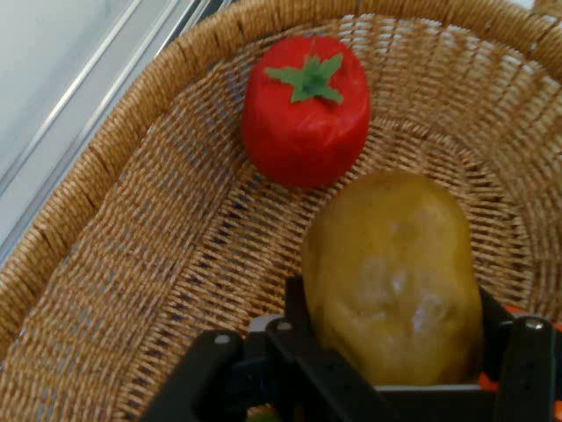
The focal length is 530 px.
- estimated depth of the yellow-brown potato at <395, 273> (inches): 5.5
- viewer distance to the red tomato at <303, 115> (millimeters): 256
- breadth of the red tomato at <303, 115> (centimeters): 6.5
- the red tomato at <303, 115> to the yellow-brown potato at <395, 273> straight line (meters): 0.133
